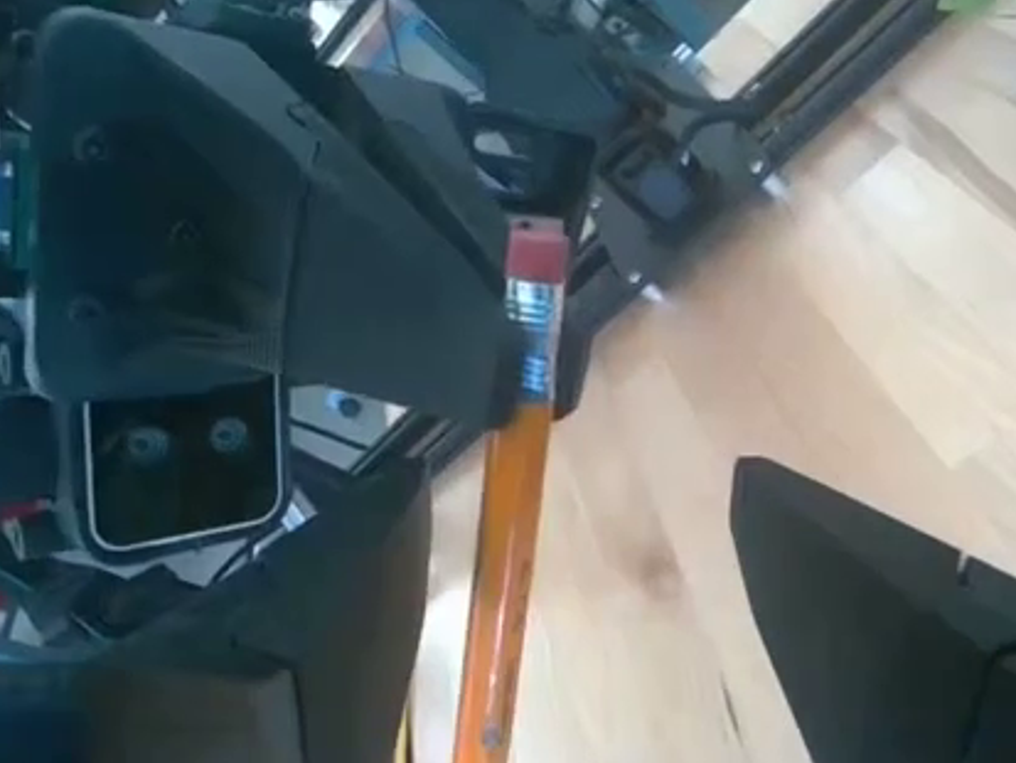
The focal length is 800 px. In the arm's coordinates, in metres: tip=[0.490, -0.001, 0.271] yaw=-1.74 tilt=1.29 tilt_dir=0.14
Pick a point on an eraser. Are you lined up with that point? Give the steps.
Eraser: at (535, 252)
Spot straight below the gripper: (599, 501)
Offset right in the image: about 0.017 m, ignoring height (the point only appears left of the landing spot because of the viewpoint)
Offset up in the image: about 0.013 m
Image right, in the arm's axes = (cos(yaw), sin(yaw)) = (cos(-1.74), sin(-1.74)) = (-0.168, -0.986)
Image up, in the arm's axes = (-sin(yaw), cos(yaw)) = (0.986, -0.168)
Move = offset right * image right + offset up * image up = 0.017 * (-0.168, -0.986) + 0.013 * (0.986, -0.168) = (0.010, -0.019) m
Goal = tip + move = (0.490, -0.001) + (0.010, -0.019) = (0.500, -0.020) m
Length of the move = sqrt(0.010^2 + (-0.019)^2) = 0.021 m
Lined up (within 0.02 m)? 0.021 >= 0.02, so no
